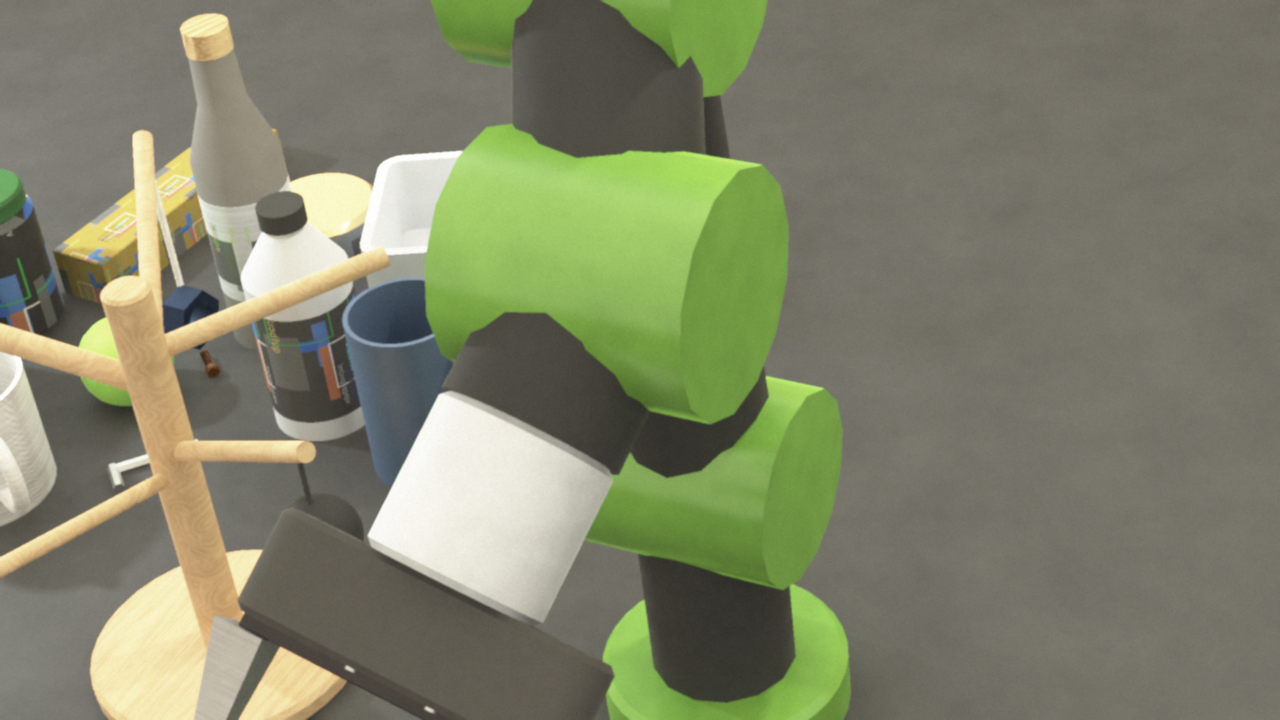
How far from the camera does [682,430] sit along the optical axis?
105.4 centimetres

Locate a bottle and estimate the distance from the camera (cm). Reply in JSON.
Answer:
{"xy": [304, 329], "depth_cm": 138.9}

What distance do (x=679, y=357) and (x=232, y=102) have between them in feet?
2.263

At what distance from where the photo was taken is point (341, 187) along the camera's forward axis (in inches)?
63.78

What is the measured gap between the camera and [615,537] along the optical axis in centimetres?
111.3

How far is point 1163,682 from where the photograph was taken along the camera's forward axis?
3.923ft

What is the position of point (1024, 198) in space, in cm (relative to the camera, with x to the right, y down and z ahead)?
(26.9, -11.3, 158.1)

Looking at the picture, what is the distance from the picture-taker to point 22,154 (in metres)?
1.778

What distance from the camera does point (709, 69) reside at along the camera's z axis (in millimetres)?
907

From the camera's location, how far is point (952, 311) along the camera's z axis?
148.2cm

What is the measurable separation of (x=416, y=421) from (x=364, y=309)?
0.255 feet

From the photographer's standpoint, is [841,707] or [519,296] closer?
[519,296]

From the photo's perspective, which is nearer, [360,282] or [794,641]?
[794,641]

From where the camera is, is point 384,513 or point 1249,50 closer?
point 384,513

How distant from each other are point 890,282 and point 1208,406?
0.240 metres

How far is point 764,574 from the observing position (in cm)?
108.0

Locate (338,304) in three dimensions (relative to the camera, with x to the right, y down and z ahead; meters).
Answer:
(-0.186, -0.034, 1.394)

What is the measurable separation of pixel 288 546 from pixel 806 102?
37.09 inches
